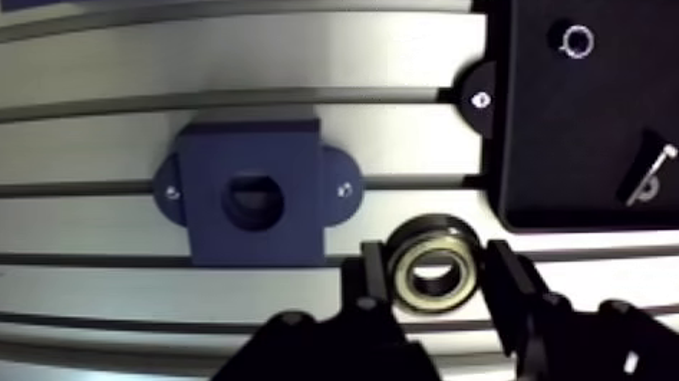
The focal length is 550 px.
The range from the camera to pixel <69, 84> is 28.6 cm.
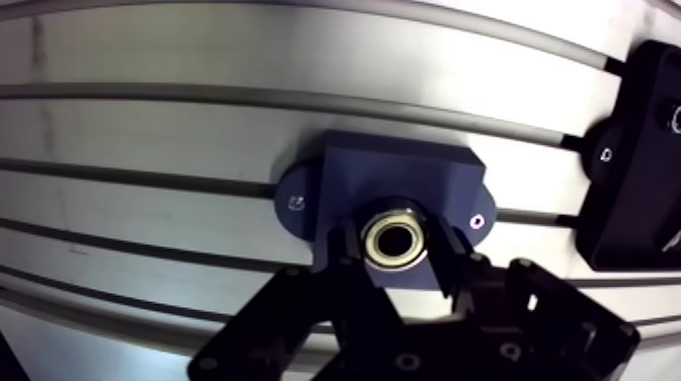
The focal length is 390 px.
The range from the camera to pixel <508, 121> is 18.3 cm.
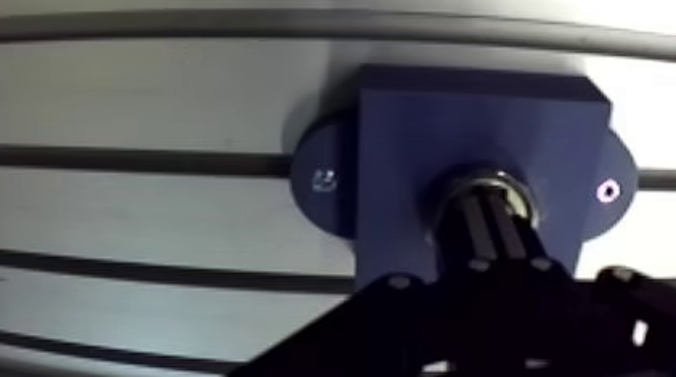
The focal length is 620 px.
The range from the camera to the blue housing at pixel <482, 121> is 17.2 cm.
